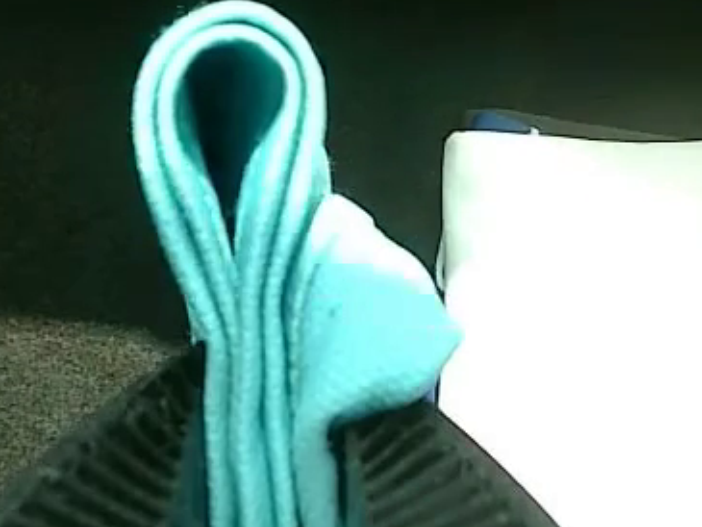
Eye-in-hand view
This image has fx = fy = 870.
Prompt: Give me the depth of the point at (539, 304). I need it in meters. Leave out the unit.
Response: 0.254

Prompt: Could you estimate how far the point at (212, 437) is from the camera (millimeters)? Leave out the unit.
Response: 116

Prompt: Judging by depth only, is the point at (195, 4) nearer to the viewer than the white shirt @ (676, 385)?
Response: no

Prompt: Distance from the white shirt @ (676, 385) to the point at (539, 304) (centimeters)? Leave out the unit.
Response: 4.3

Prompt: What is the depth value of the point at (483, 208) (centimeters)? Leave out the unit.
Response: 26.3

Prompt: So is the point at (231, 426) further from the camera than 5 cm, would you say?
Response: yes

